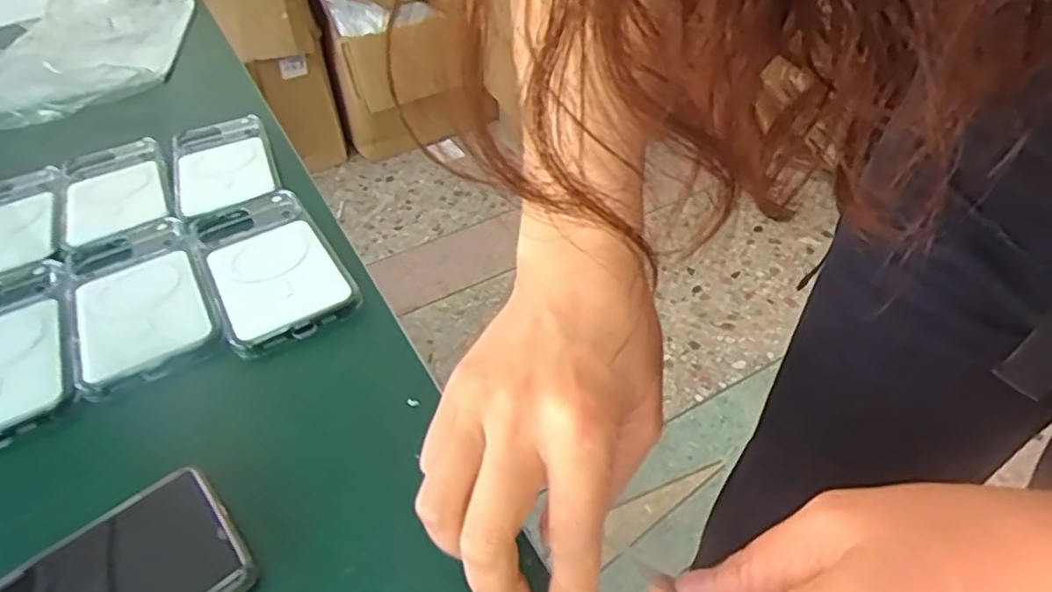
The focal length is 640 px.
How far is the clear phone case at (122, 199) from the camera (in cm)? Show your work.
Edge pixels: (63, 210), (166, 179)
Real span ≈ 8.9 cm
Span in the image = √((166 − 63)² + (210 − 179)²) = 108 px
Distance = focal length × real span ÷ span in the image = 640 × 8.9 ÷ 108 = 52.7 cm
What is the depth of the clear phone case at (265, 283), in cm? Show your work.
Edge pixels: (254, 200), (301, 340)
Real span ≈ 10.0 cm
Span in the image = √((301 − 254)² + (340 − 200)²) = 148 px
Distance = focal length × real span ÷ span in the image = 640 × 10.0 ÷ 148 = 43.2 cm
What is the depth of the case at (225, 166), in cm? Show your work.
Edge pixels: (173, 183), (273, 158)
Real span ≈ 8.8 cm
Span in the image = √((273 − 173)² + (183 − 158)²) = 103 px
Distance = focal length × real span ÷ span in the image = 640 × 8.8 ÷ 103 = 54.7 cm
